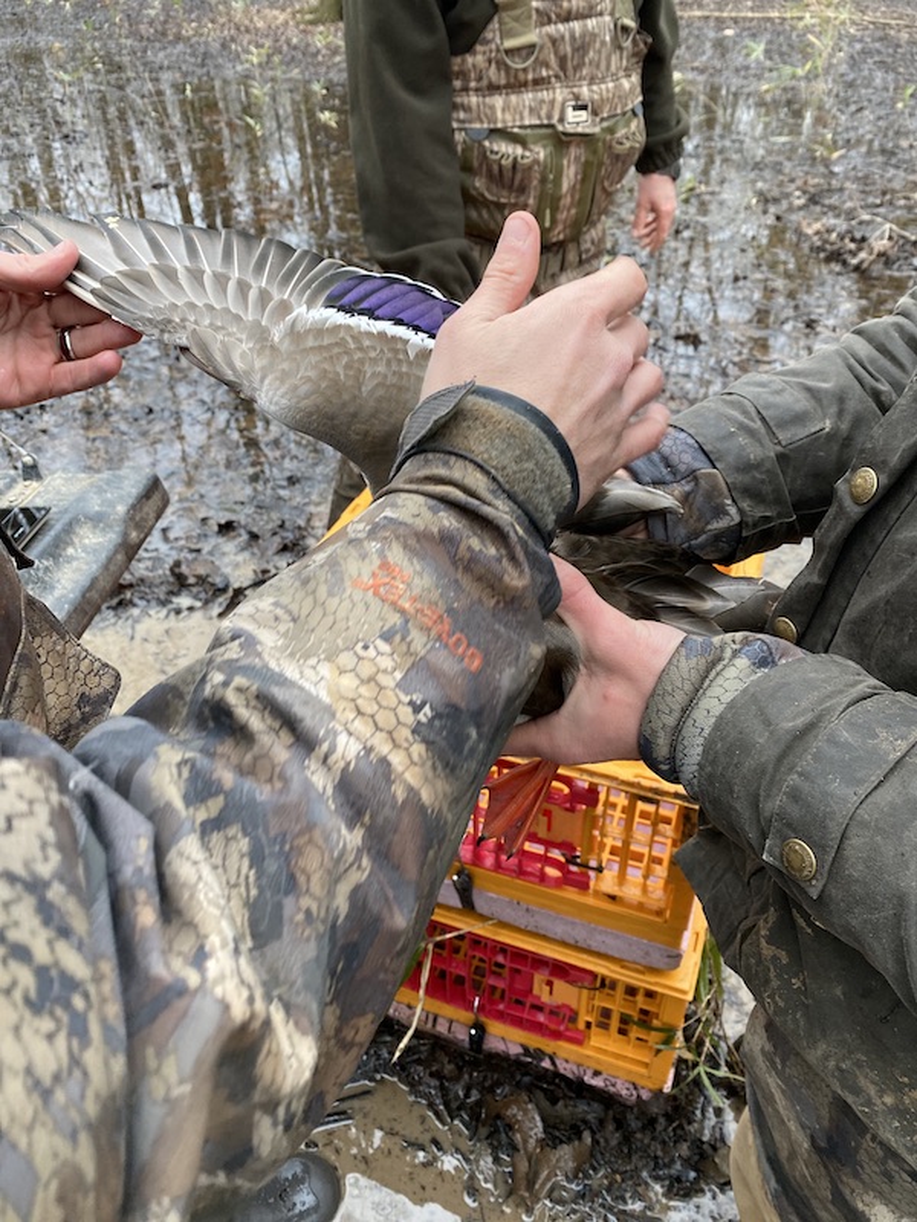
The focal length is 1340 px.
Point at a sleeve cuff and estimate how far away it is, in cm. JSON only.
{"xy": [500, 448], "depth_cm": 69.1}
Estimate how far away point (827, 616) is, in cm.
83.8
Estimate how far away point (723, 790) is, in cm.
75.3
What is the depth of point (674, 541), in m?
1.02
